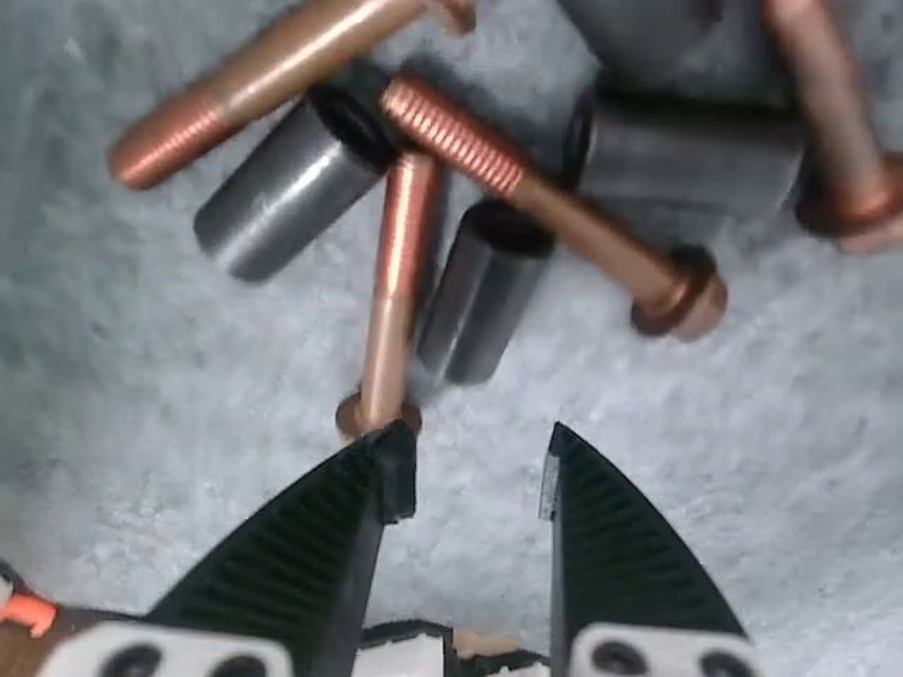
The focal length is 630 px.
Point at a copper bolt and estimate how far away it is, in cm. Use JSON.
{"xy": [679, 292], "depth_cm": 12.1}
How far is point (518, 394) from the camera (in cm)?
16.0
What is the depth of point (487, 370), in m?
0.133
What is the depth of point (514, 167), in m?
0.110
